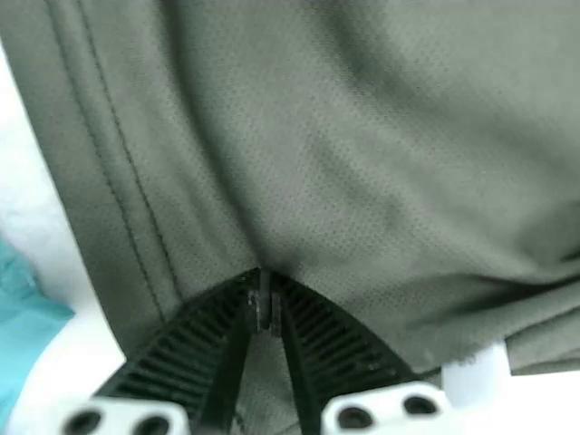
the dark shirt at (345,164) camera distance ... 12 cm.
the point at (245,156) depth from viewpoint ... 11 cm.
more remote of the point at (283,233) and the point at (368,369) ... The point at (283,233).
distance camera to the point at (177,150) ... 12 cm.
depth to the point at (364,217) ... 12 cm.
the point at (445,155) distance from lens ... 12 cm.
the point at (222,211) depth (from camera) ... 12 cm.
